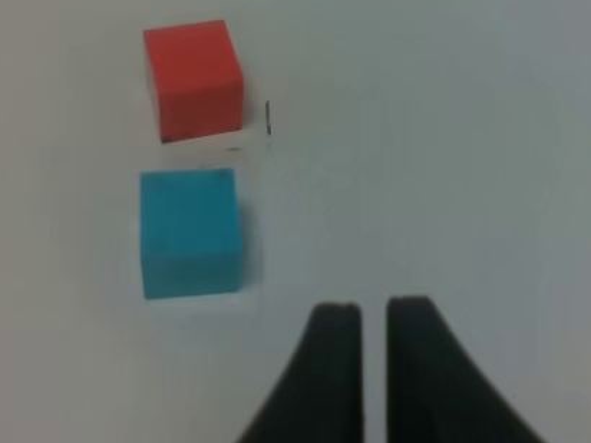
the cube at (188, 210) camera range - 36.3 centimeters.
the cube at (188, 210) side relative to gripper (left/right) - Left.
